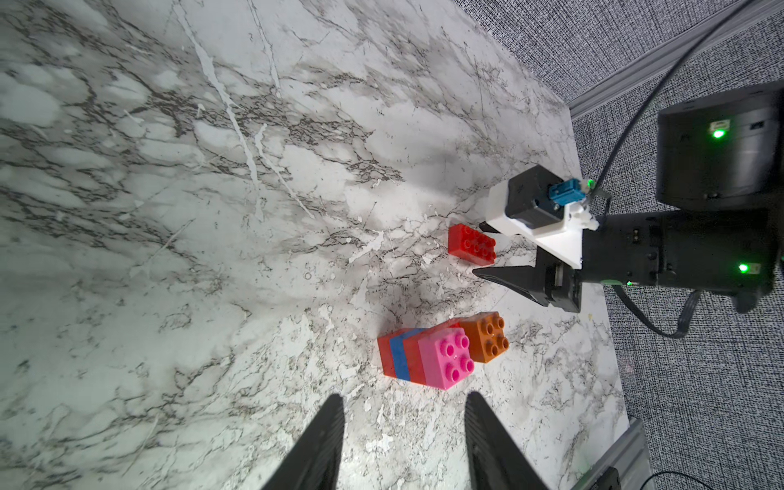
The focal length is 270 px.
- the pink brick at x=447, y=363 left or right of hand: Right.
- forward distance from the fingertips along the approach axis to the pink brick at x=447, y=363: 3 in.
